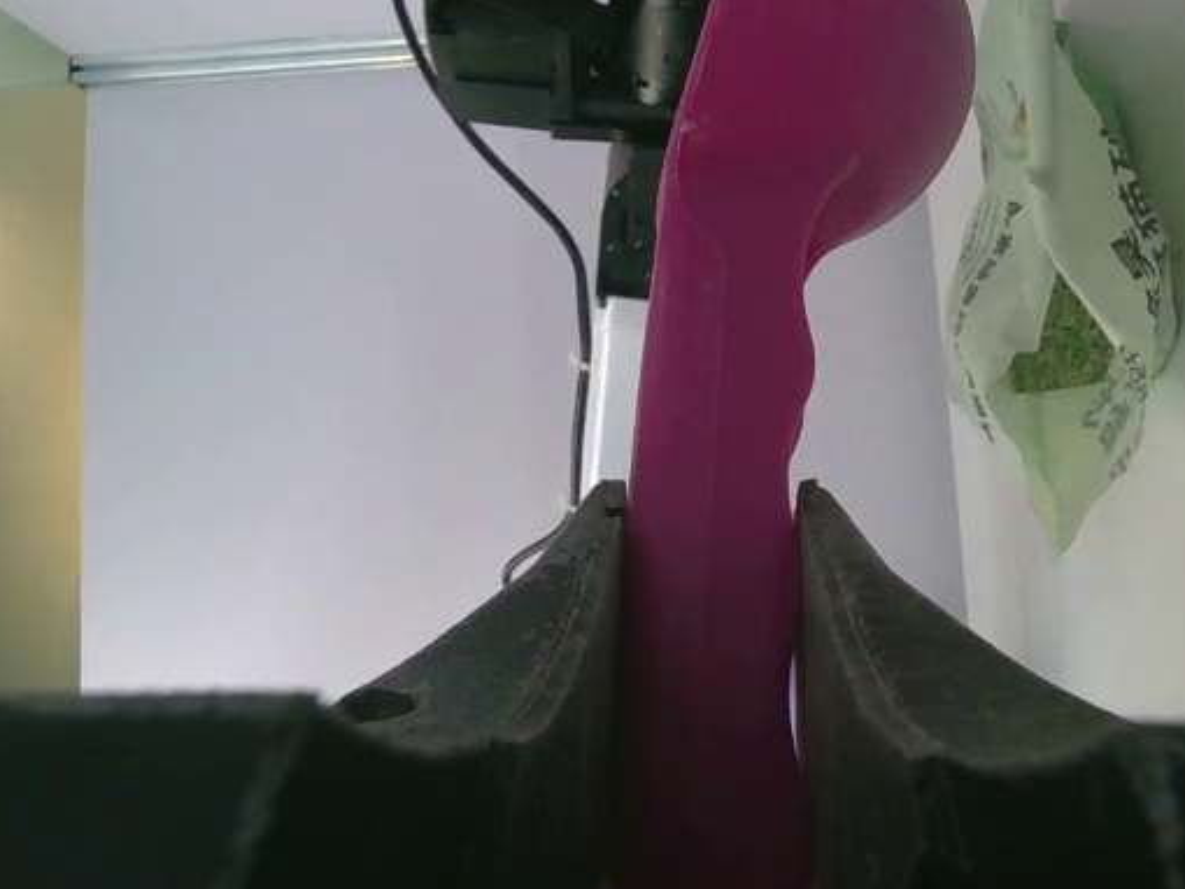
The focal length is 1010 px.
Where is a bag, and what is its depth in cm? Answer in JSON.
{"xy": [1062, 306], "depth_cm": 40.5}
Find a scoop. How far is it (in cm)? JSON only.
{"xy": [822, 110], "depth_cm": 14.1}
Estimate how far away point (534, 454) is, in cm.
106.8
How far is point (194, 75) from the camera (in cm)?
110.6
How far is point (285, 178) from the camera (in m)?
1.104
